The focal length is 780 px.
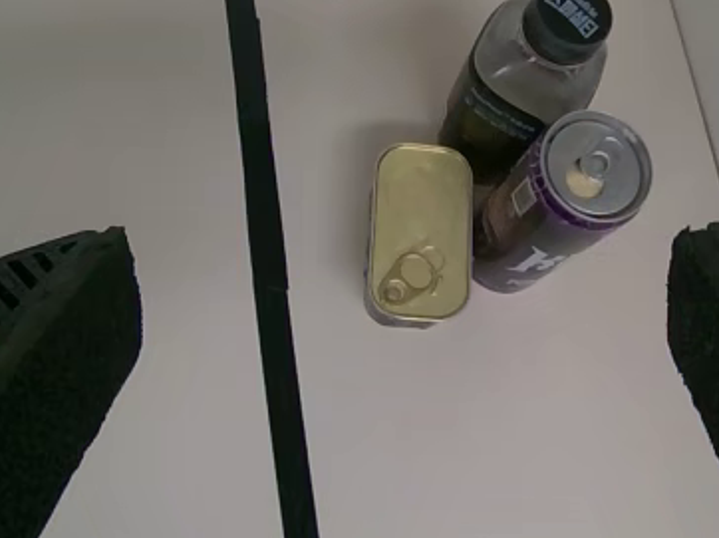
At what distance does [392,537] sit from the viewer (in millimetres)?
441

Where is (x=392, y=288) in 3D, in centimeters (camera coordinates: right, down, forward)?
(1.8, 1.0, 42.7)

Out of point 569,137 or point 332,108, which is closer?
point 569,137

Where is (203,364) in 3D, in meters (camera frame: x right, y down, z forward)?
(-0.085, 0.052, 0.452)

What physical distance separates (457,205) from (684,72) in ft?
0.752

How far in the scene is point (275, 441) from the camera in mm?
446

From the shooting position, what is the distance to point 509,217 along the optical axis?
38.7cm

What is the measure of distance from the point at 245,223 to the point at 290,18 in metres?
0.142

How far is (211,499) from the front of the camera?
1.430ft

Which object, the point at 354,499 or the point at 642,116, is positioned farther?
the point at 642,116

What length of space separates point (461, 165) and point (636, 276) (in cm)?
14.6

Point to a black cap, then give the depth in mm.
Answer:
(569, 18), 341 mm

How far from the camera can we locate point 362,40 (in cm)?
50.9

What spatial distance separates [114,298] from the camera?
0.109 m

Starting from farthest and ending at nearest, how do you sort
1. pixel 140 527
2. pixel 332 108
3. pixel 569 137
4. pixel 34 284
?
pixel 332 108 → pixel 140 527 → pixel 569 137 → pixel 34 284

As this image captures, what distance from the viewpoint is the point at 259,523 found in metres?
0.436

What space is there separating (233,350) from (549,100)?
0.222 meters

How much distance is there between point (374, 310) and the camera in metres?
0.458
